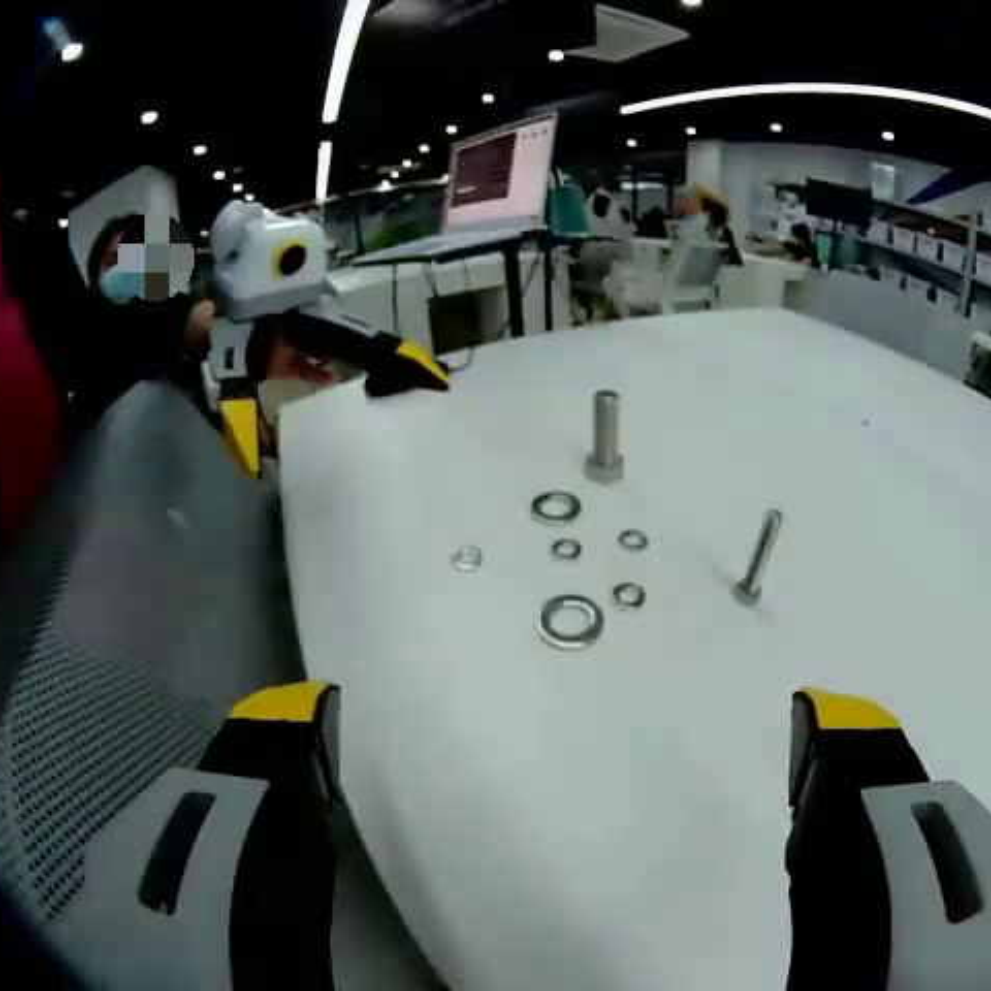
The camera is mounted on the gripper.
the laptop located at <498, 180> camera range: 0.712 meters
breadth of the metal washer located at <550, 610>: 0.034 meters
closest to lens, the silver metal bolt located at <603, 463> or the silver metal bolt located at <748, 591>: the silver metal bolt located at <748, 591>
